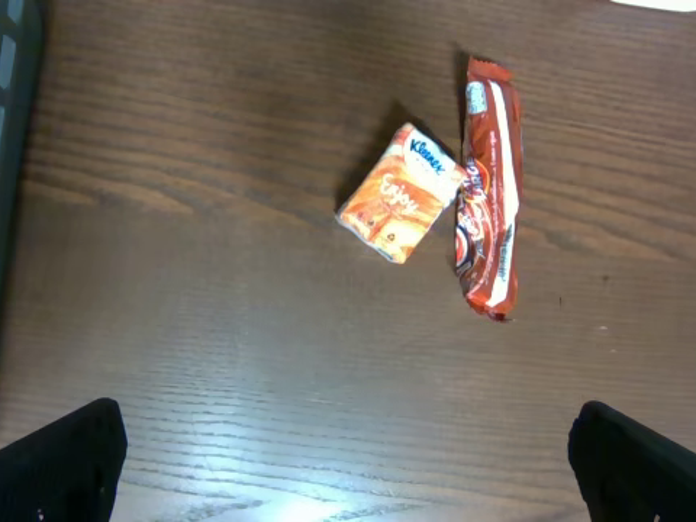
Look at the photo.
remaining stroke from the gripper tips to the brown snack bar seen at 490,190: 22 centimeters
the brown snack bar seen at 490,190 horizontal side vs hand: right
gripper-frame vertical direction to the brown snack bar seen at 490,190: down
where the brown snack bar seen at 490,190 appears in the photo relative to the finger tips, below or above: above
